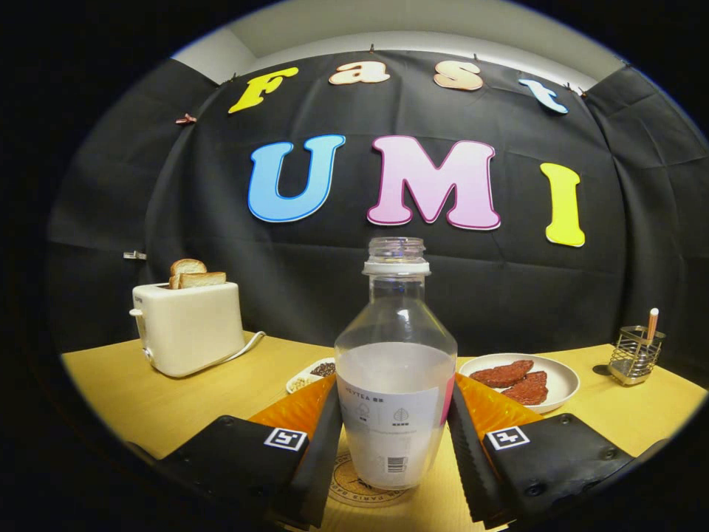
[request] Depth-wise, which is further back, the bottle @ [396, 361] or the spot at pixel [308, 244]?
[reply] spot at pixel [308, 244]
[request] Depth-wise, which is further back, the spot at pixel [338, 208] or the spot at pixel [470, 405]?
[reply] spot at pixel [338, 208]
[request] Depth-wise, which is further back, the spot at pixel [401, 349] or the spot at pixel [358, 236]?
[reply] spot at pixel [358, 236]
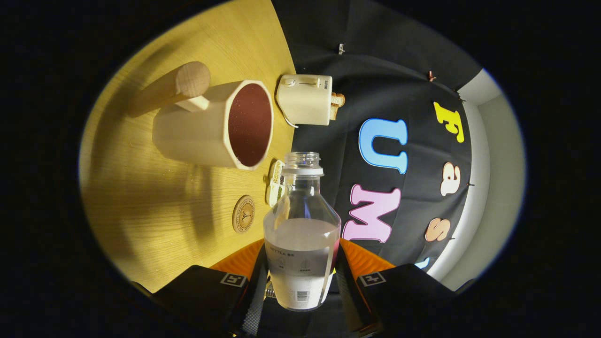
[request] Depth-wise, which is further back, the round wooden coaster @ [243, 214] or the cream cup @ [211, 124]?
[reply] round wooden coaster
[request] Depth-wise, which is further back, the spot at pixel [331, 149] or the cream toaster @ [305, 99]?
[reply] spot at pixel [331, 149]
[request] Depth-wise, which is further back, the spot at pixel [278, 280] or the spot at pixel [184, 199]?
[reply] spot at pixel [184, 199]
